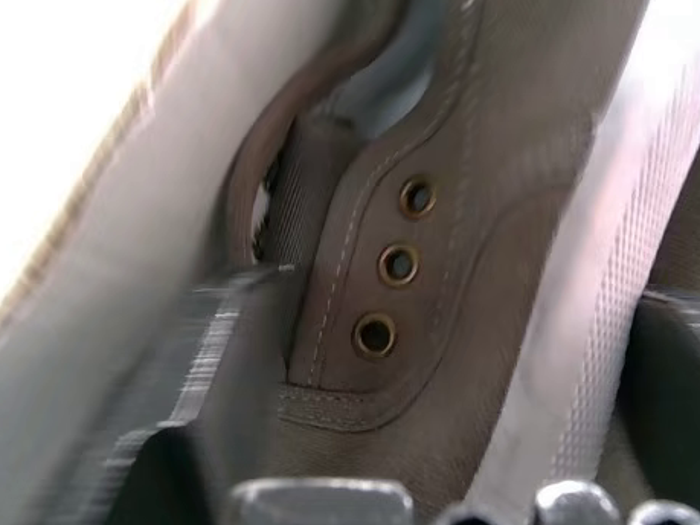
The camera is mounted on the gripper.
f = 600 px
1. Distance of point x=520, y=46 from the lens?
9.8 cm
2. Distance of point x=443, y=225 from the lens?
10.4 cm
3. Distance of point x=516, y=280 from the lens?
8.7 cm
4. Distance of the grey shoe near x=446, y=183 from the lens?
10.5 cm
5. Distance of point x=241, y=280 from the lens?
9.1 cm
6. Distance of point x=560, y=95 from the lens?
8.8 cm
